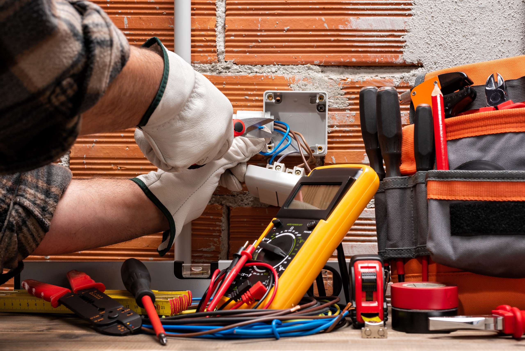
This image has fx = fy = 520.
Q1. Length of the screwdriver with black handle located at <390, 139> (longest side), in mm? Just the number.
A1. 241

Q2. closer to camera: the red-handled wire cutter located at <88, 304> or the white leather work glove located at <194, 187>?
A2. red-handled wire cutter

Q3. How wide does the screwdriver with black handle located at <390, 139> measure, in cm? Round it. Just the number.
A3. 3

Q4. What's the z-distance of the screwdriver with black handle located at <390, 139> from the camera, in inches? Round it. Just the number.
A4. 26

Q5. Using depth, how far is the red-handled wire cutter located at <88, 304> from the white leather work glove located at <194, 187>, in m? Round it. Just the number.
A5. 0.25

